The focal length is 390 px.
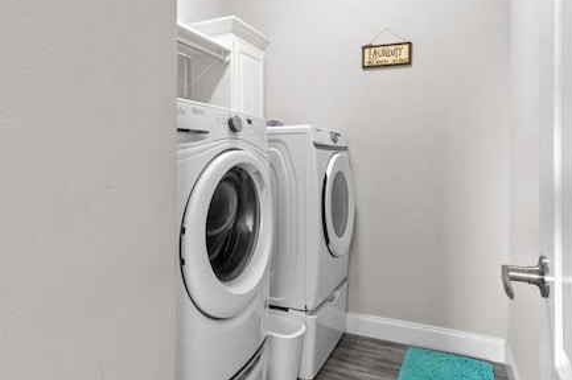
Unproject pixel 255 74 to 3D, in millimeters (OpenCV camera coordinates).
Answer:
(-205, -759, 2550)

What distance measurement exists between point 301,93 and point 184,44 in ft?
2.77

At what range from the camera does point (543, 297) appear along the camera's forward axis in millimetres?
656

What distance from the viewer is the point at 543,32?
652 millimetres

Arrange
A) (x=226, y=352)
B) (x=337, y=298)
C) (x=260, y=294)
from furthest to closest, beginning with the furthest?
(x=337, y=298)
(x=260, y=294)
(x=226, y=352)

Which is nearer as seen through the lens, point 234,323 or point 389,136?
point 234,323

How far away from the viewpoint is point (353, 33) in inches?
98.0

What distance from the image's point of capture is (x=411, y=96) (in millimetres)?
2383

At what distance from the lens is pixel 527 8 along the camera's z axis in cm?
157

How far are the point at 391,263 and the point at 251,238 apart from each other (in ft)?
4.26

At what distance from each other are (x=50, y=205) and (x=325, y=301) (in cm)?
180

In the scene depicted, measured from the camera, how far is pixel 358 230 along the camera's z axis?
2523 mm

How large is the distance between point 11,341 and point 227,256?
1.00 m

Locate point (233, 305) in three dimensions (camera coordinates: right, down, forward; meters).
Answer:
(-0.16, 0.35, 1.19)

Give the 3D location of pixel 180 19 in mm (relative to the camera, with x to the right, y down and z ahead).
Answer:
(-661, -1065, 2382)

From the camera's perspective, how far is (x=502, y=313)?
7.30 ft

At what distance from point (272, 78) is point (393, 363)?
1.90m

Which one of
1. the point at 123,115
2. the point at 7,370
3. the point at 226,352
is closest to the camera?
the point at 7,370

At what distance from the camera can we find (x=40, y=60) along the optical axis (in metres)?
0.48

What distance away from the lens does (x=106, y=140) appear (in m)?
0.58

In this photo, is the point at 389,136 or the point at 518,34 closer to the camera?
the point at 518,34

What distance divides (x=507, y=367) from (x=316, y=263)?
3.78 ft
